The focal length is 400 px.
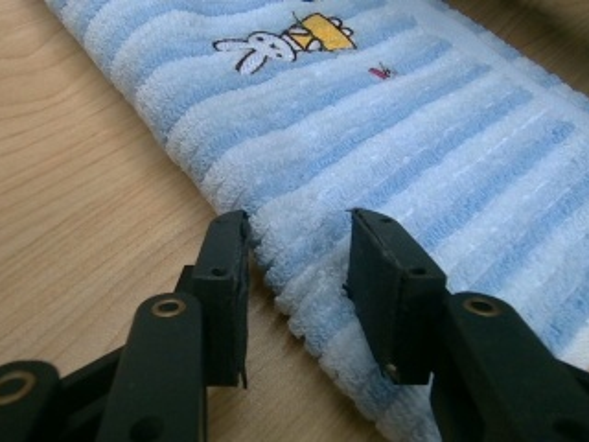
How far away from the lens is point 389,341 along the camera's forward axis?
0.077 meters

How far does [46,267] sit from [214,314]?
2.55 inches

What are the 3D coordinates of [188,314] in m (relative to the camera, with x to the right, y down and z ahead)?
(-0.018, 0.015, 0.065)

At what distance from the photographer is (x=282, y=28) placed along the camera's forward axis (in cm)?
14.8

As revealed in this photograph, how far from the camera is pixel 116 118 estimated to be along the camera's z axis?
0.443 ft

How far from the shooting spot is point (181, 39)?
11.9 cm

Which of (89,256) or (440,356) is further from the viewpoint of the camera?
(89,256)

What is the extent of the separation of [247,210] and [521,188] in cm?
8.8

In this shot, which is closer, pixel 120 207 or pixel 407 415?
pixel 407 415

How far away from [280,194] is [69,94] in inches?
3.68

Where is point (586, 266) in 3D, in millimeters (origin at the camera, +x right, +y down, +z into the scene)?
(79, 12, 115)

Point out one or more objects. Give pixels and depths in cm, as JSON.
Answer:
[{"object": "towel", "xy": [437, 139], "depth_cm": 13.4}]

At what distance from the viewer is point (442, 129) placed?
0.138 m

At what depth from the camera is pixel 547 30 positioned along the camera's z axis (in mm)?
203

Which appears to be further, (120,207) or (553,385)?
(120,207)

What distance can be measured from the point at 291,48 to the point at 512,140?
8.3 centimetres

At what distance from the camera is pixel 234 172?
9.9 cm

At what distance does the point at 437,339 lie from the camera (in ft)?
0.246
